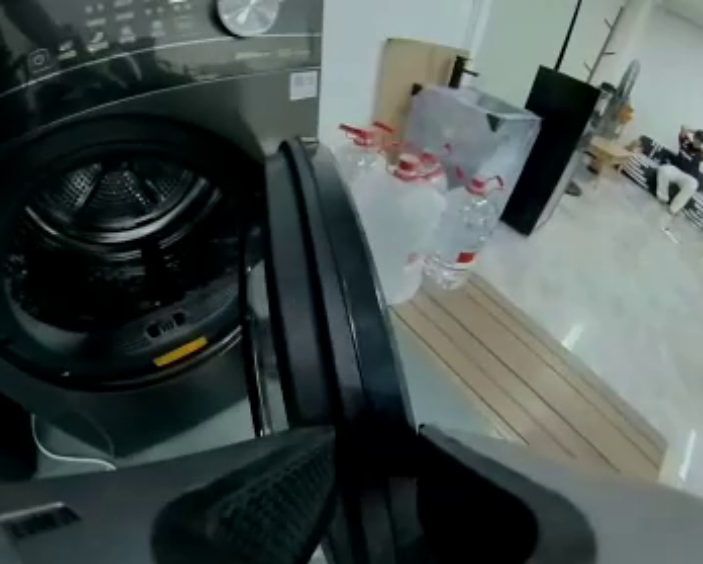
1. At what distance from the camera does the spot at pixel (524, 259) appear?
166.9cm
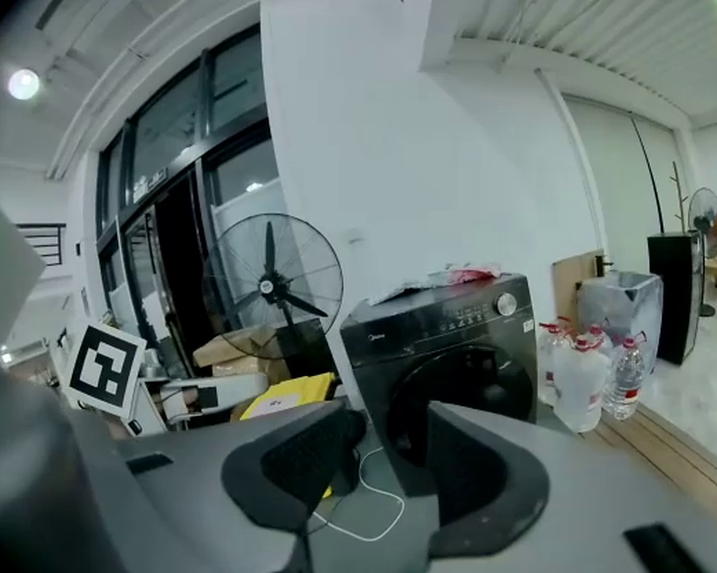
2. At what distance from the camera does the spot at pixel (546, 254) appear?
109.5cm
